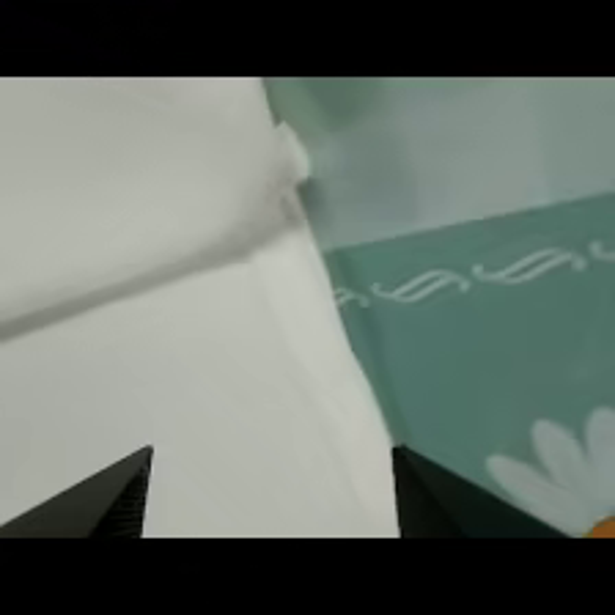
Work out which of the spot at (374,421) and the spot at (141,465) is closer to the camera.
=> The spot at (141,465) sits closer.
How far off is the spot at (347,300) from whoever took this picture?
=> 9.4 inches from the camera.
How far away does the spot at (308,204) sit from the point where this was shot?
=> 9.0 inches from the camera.
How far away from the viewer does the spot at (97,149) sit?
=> Looks like 9.7 inches.
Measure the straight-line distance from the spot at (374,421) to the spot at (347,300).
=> Roughly 2.1 inches.
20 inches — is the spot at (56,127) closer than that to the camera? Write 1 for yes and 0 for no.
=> 1
